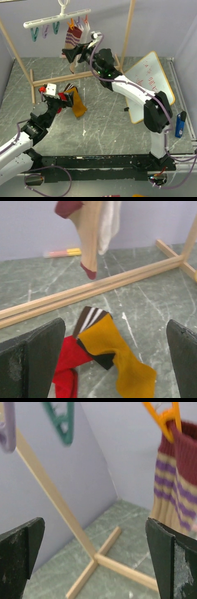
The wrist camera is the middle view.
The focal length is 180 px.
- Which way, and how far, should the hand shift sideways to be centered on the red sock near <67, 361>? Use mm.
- Left: 96 millimetres.
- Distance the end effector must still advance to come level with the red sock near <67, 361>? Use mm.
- 39 millimetres.
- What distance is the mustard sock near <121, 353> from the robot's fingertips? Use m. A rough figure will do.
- 0.20 metres.
